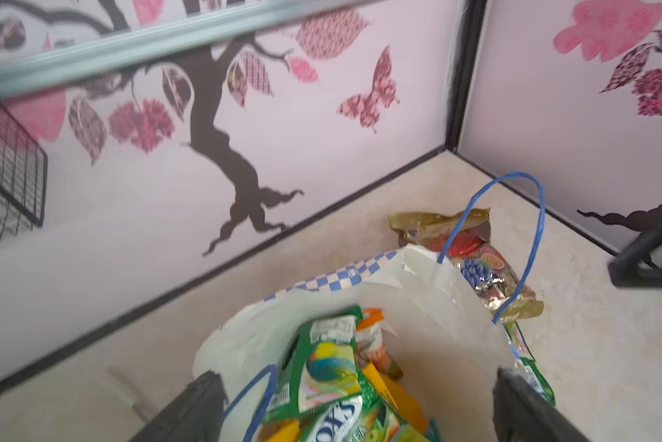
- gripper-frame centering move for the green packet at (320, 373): 3.8 centimetres left, 22.4 centimetres down
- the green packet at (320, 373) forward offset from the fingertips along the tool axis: 17.7 centimetres
